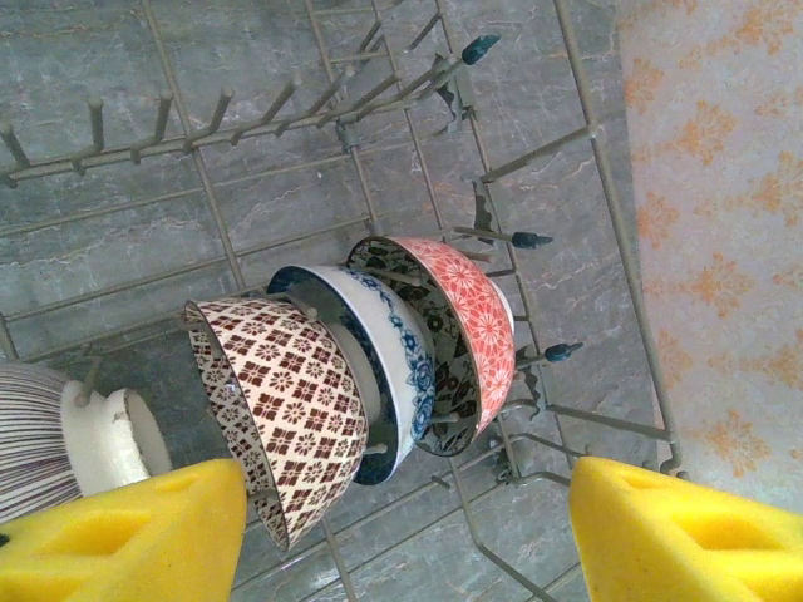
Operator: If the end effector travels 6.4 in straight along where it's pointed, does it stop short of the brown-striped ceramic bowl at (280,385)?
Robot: no
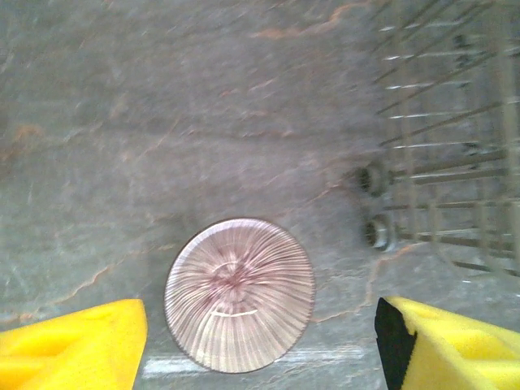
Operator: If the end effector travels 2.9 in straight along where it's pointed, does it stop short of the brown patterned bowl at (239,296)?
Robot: yes
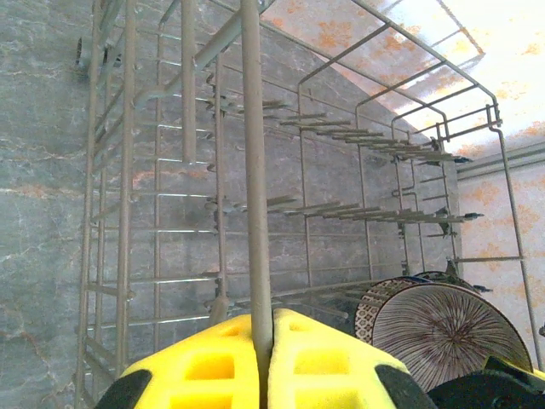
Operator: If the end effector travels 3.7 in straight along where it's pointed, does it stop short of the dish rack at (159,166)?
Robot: yes
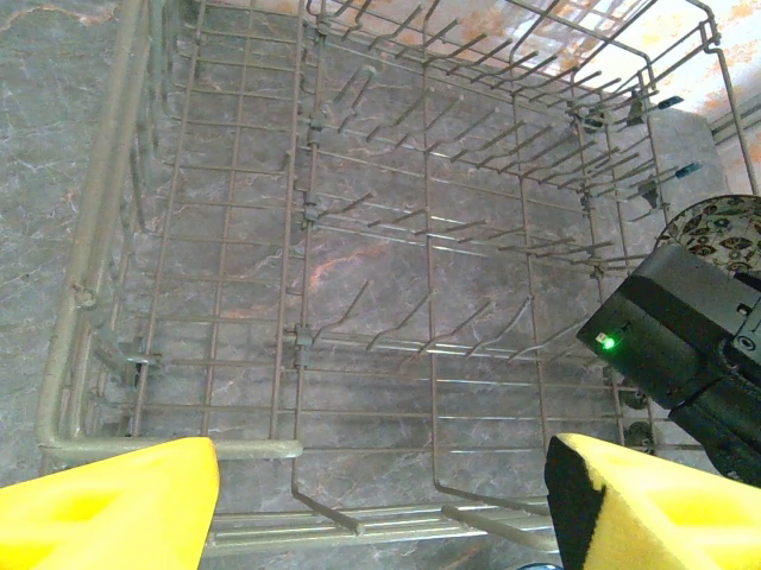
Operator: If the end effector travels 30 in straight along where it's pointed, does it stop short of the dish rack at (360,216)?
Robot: no
